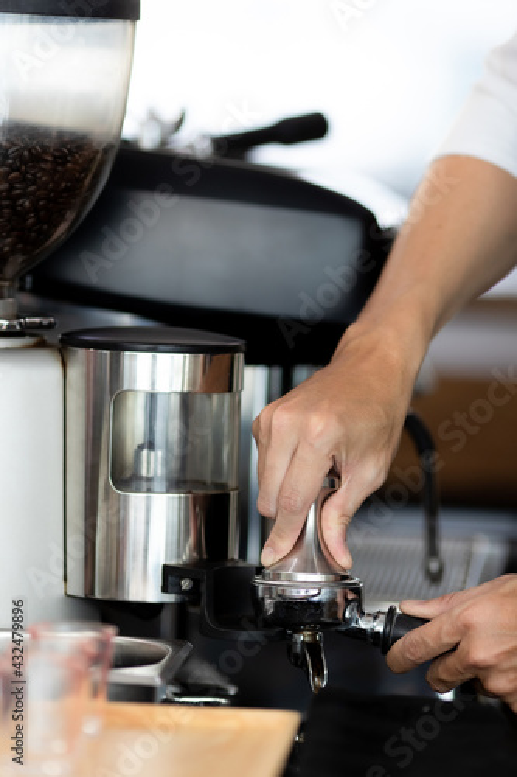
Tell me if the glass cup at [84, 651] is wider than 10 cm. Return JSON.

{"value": false}

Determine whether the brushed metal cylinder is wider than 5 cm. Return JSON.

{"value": true}

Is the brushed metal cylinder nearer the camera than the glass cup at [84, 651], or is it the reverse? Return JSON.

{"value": "glass cup"}

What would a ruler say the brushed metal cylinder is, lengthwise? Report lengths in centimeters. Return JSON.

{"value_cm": 17.8}

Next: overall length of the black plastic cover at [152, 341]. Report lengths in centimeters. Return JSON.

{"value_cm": 12.0}

